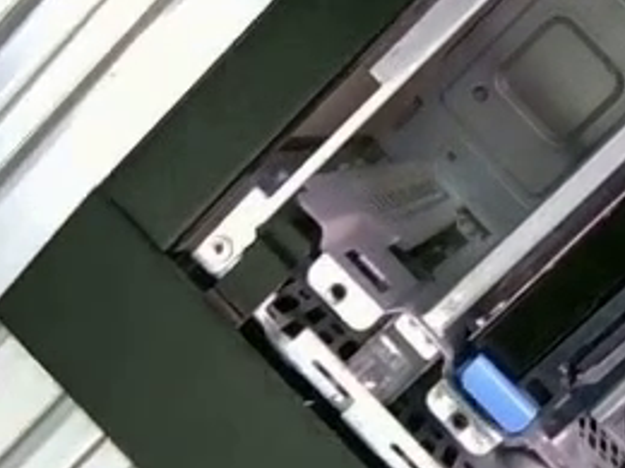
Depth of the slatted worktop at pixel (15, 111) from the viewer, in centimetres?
39.6 centimetres
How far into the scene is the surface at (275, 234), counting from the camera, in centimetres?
18.7 centimetres
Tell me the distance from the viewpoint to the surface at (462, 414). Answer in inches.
7.5 inches
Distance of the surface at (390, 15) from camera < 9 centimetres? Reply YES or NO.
NO
